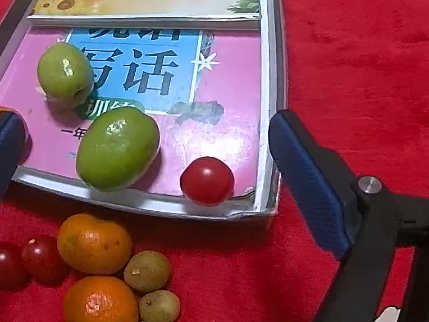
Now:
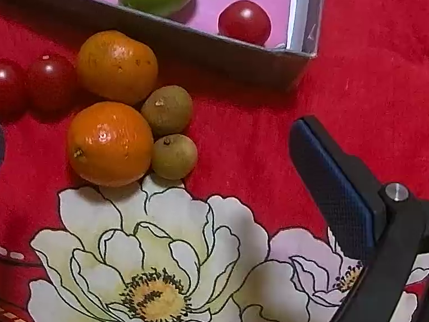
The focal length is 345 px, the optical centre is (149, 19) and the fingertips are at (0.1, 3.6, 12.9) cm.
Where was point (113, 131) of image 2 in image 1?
[97, 307]
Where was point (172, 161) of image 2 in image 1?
[155, 317]
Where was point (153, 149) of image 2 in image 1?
[138, 308]
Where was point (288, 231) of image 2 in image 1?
out of view
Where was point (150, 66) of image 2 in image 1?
[120, 244]
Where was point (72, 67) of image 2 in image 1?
[56, 248]
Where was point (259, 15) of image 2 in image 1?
[219, 171]
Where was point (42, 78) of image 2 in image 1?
[34, 259]
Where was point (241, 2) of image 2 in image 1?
[201, 159]
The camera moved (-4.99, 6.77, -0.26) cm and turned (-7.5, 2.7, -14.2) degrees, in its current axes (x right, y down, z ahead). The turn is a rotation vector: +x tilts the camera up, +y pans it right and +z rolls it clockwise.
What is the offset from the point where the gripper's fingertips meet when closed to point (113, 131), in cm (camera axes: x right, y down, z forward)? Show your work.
Same point in image 1: (97, 307)
Lens distortion: too large to triangulate
Depth by eye ≈ 14.6 cm
Right of the camera ≈ -1.6 cm
Down from the camera ≈ 5.0 cm
Offset = (right, down, depth) - fingertips = (-1.6, 5.0, 14.6) - (0.1, 3.6, 12.9) = (-1.7, 1.4, 1.7) cm
Would closing now pinch that exact spot? maybe
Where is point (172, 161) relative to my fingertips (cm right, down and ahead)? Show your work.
Same point in image 1: (155, 317)
Lens distortion: too large to triangulate
Depth by eye ≈ 15.2 cm
Right of the camera ≈ 1.1 cm
Down from the camera ≈ 6.7 cm
Offset = (right, down, depth) - fingertips = (1.1, 6.7, 15.2) - (0.1, 3.6, 12.9) = (1.0, 3.1, 2.3) cm
Would closing now pinch that exact spot? no
